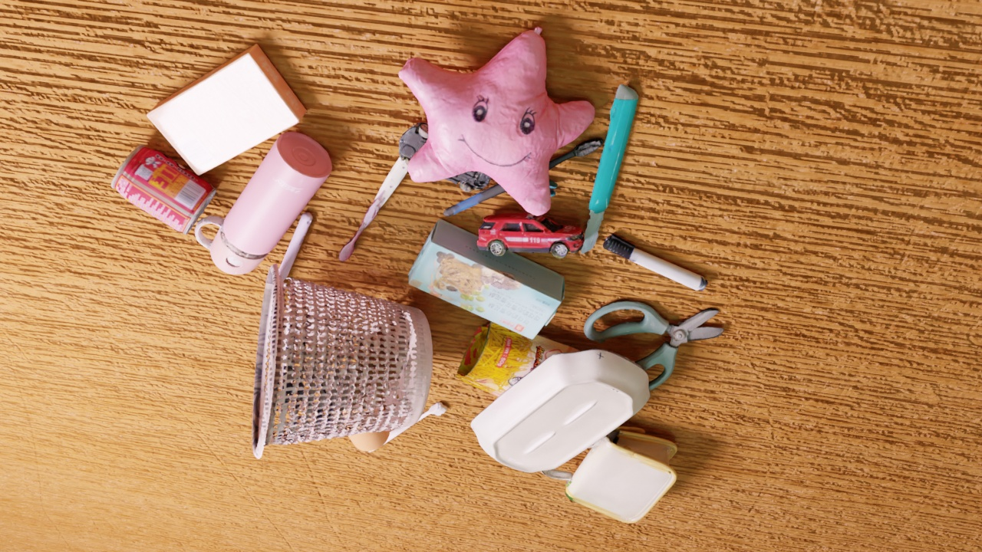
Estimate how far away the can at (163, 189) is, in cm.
80.8
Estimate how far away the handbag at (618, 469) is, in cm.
103.0
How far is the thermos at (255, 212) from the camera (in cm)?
80.4
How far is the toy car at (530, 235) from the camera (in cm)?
78.6
